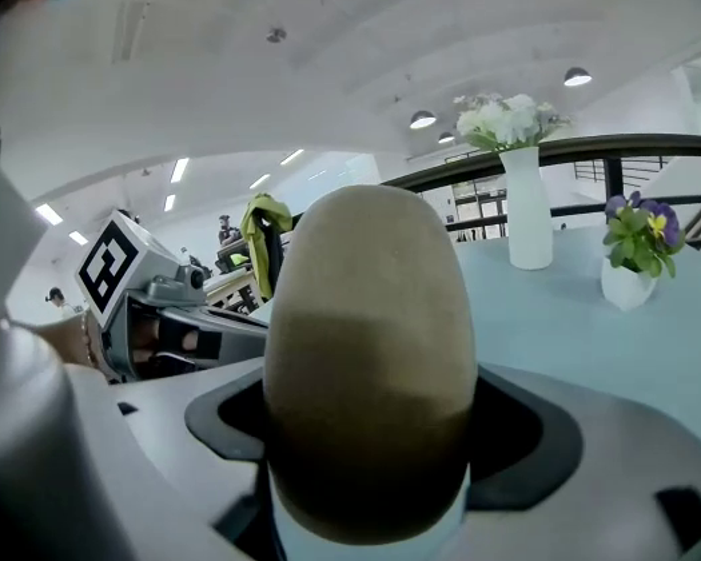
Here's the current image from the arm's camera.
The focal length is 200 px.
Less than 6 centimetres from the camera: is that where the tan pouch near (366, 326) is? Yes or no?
no
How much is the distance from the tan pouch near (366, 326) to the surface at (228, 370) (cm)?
6.7 centimetres
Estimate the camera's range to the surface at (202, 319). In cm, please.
13.3 centimetres
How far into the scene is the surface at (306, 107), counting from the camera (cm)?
253.1 centimetres
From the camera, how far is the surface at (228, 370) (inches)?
3.3 inches
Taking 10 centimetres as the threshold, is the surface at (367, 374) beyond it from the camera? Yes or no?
no
